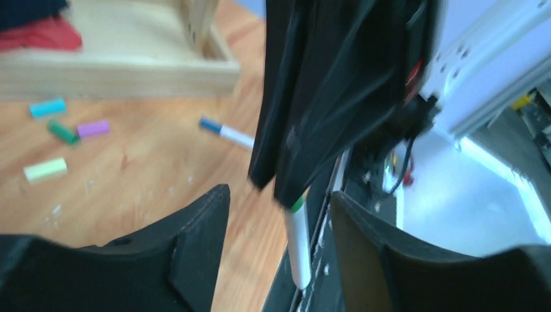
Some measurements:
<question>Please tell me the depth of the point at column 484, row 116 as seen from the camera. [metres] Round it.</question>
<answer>0.70</answer>
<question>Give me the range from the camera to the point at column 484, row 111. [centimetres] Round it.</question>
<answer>69</answer>
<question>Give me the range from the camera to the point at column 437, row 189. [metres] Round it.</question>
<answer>0.55</answer>
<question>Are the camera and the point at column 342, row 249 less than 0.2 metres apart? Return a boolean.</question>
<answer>True</answer>
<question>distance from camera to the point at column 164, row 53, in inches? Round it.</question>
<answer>17</answer>
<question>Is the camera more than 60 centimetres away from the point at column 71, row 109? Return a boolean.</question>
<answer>False</answer>
